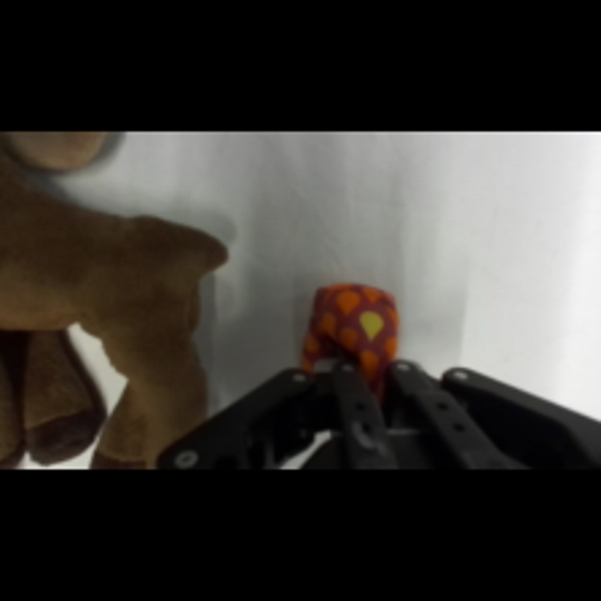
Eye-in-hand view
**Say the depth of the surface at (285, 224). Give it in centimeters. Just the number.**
16.2

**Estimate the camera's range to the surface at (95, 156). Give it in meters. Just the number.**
0.146

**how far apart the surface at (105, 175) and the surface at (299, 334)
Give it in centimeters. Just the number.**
11.7

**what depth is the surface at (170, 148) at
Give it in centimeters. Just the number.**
15.1

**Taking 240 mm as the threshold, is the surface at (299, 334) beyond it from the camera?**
no

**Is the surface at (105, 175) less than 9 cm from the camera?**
no

